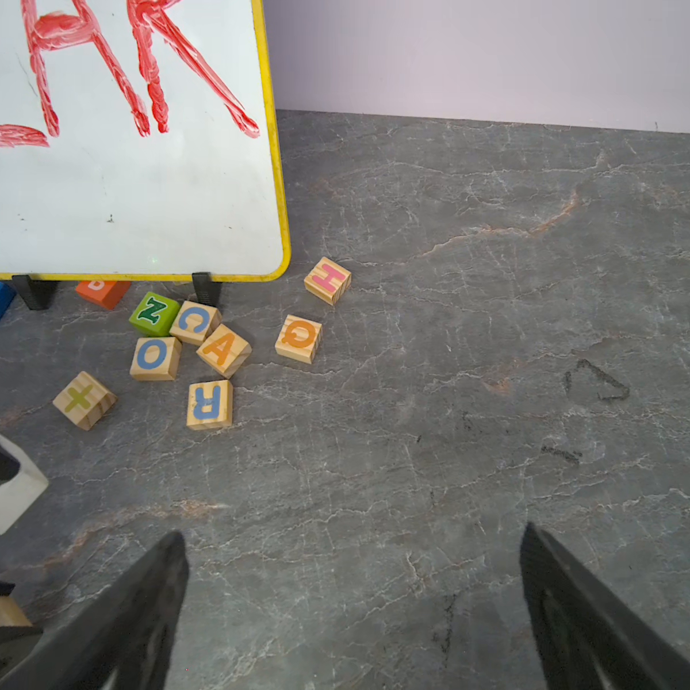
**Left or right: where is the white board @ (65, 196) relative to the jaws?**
left

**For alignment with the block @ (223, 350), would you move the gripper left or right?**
left

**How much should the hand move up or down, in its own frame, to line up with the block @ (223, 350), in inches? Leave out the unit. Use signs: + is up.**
-2.3

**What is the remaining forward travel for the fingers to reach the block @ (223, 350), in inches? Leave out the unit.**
8.2

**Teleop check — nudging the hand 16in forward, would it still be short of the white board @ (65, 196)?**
no

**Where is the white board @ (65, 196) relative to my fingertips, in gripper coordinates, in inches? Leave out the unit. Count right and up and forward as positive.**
(-8.6, 1.8, 9.5)

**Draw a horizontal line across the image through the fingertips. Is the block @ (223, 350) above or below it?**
above

